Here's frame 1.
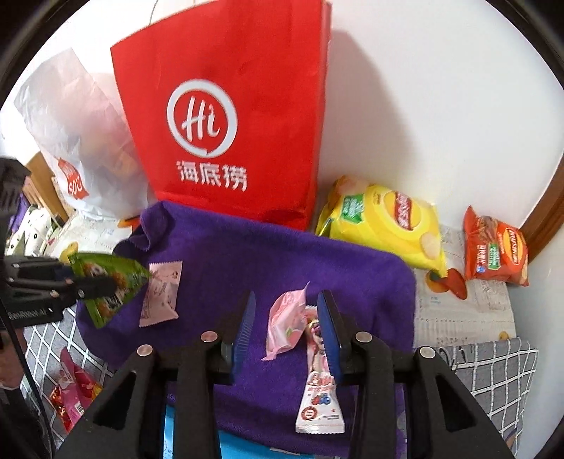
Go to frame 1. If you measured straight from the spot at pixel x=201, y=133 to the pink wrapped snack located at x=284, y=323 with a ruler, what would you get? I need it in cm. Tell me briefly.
Just about 19 cm.

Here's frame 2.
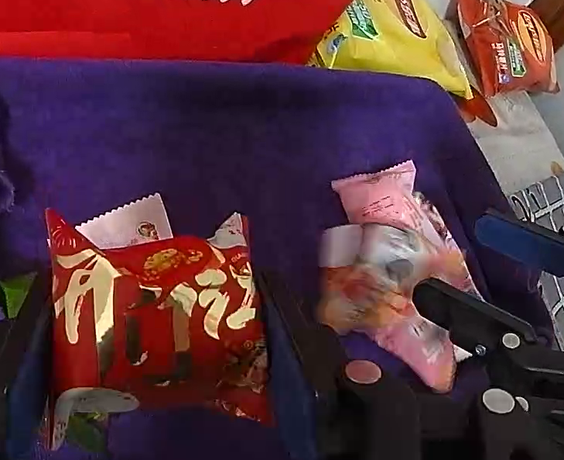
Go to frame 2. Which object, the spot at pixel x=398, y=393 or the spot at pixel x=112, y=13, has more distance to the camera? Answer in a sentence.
The spot at pixel x=112, y=13 is farther.

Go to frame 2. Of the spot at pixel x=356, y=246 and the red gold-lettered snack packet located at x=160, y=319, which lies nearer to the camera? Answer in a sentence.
I'd say the red gold-lettered snack packet located at x=160, y=319.

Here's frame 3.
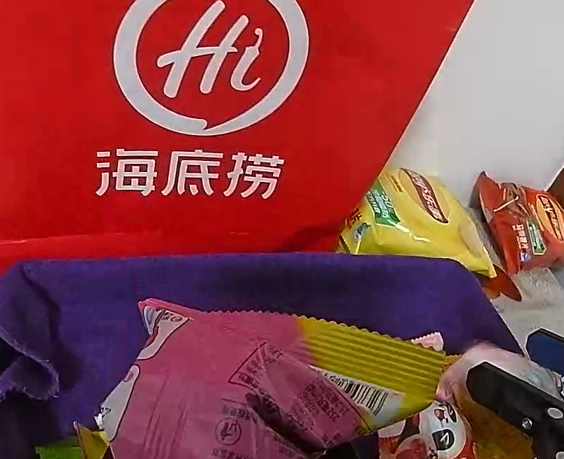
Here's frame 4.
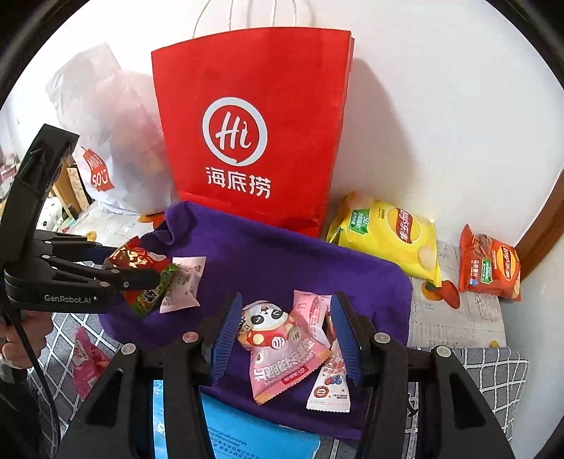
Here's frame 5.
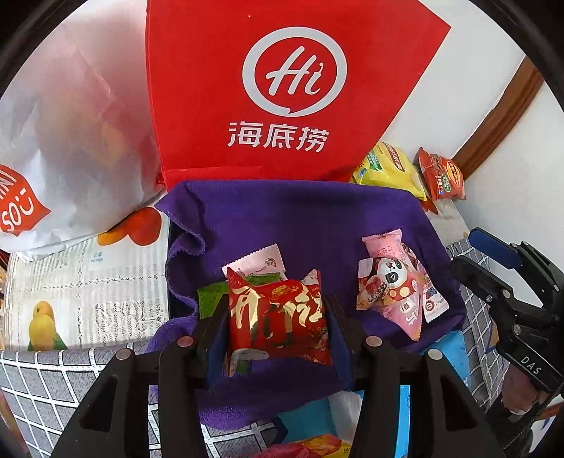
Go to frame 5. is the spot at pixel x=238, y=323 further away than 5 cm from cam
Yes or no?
Yes

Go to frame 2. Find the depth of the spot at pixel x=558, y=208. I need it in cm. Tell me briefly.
Somewhere near 42 cm.

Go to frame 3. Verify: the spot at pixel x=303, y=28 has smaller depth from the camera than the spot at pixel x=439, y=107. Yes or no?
Yes

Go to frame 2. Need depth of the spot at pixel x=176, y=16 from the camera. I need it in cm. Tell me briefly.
21 cm.

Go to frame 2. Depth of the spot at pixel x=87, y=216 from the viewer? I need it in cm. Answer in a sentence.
Its depth is about 21 cm.

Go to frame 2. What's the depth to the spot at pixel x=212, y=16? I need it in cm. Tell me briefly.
Maybe 22 cm.

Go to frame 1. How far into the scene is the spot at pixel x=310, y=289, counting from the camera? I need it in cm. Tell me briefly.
23 cm from the camera.

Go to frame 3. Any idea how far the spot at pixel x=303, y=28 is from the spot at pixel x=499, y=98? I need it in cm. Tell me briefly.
Around 32 cm, point to point.

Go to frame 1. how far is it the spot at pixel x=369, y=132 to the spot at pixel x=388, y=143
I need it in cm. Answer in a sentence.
That's roughly 3 cm.

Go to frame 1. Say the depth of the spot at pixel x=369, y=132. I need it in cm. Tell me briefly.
24 cm from the camera.

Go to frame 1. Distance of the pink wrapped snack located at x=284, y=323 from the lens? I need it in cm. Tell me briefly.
Close to 17 cm.

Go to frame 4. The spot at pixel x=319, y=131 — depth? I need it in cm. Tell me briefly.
About 18 cm.

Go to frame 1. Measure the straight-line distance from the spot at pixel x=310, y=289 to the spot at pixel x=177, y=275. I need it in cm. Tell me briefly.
Close to 15 cm.

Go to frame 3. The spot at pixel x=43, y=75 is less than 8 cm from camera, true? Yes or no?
No

